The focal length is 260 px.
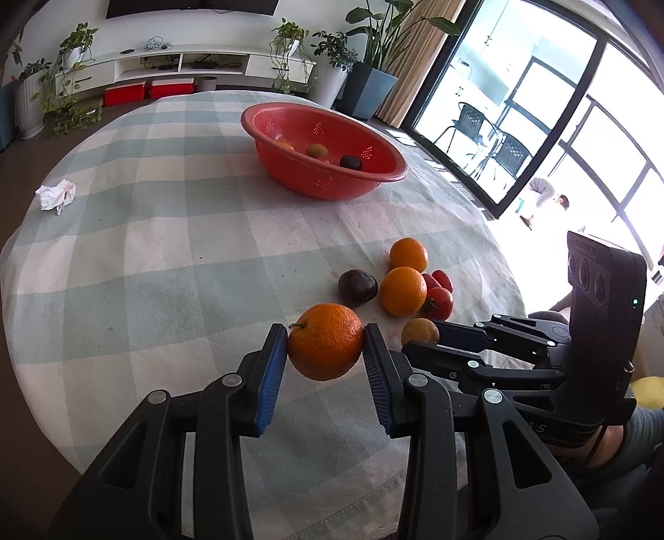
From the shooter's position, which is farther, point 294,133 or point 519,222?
point 519,222

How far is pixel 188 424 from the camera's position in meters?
0.061

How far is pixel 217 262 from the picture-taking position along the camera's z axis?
0.580 ft

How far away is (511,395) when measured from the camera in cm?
9.0

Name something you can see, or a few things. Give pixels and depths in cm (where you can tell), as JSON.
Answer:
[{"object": "small orange mandarin", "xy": [326, 347], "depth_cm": 10.8}, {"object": "low white cabinet", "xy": [174, 67]}, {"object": "round table", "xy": [145, 249], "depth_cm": 15.9}, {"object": "crumpled white tissue", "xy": [55, 195]}]

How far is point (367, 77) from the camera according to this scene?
171.1 cm

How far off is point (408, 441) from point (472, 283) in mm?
210

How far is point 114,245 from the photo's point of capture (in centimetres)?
14.8

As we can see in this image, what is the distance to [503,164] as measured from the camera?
6.054 ft

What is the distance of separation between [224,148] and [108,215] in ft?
0.544

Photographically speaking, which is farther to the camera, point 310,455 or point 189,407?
point 310,455

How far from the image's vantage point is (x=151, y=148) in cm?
23.0

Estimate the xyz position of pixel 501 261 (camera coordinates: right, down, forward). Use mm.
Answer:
(287, -7, 343)

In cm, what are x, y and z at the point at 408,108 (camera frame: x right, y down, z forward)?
(88.2, -163.3, 218.5)

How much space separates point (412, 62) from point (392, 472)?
2859mm

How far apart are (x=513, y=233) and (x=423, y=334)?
2465 millimetres

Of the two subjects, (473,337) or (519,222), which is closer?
(473,337)

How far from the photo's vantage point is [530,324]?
15.8cm
